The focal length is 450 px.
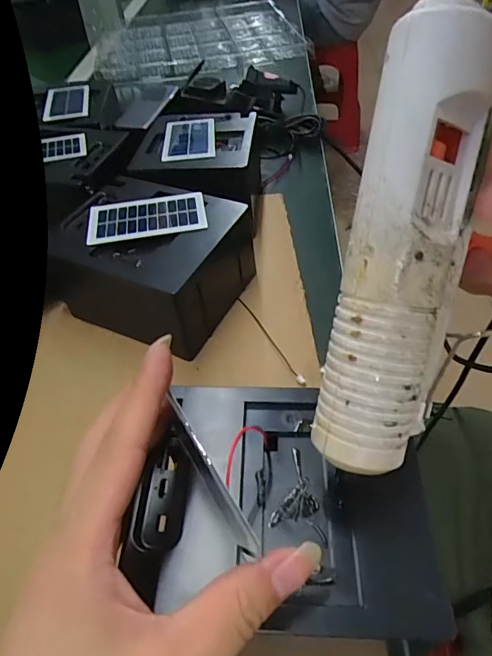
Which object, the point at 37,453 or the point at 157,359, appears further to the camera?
the point at 37,453

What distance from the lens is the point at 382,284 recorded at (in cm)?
16.2

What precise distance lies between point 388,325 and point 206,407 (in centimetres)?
11.8

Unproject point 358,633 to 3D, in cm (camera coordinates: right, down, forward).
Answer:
(4.5, 12.1, 17.8)

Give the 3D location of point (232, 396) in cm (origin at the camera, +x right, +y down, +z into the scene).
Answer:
(-0.7, 3.8, 24.9)

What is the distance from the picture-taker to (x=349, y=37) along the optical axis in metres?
1.862

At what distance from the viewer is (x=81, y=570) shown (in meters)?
0.143

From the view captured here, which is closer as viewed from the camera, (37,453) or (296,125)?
(37,453)

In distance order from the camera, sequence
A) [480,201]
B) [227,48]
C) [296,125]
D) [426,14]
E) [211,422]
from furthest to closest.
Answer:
1. [227,48]
2. [296,125]
3. [211,422]
4. [480,201]
5. [426,14]

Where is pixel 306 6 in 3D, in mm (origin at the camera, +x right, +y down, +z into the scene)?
(234, -1243, 1728)

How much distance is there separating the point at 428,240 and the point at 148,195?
11.50 inches

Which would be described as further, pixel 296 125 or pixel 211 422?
pixel 296 125

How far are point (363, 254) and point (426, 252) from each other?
0.071 ft

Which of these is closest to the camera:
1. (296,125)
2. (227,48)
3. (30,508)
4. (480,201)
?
(480,201)

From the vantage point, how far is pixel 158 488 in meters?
0.219

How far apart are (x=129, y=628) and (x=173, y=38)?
41.71 inches

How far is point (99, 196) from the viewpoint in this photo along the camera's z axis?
1.298 feet

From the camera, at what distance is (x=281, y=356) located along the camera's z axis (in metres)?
0.354

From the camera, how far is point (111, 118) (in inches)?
22.54

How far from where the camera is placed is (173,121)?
0.493 meters

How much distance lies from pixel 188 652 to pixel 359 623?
77 mm

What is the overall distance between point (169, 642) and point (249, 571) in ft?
0.109

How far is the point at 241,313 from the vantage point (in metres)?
0.391
